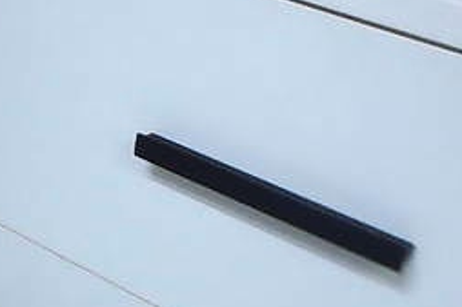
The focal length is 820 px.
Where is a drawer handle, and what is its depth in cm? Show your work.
Position in the image: (370, 242)
Endpoints: (136, 142), (406, 258)
Size in the image = √((406 - 136)² + (258 - 142)²) = 294 px
Physical size ≈ 14.4 cm
Distance from the camera = focal length · physical size / size in the image = 820 · 14.4 / 294 = 40.2 cm
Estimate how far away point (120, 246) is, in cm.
45.9
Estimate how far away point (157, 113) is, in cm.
42.1
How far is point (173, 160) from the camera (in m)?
0.411
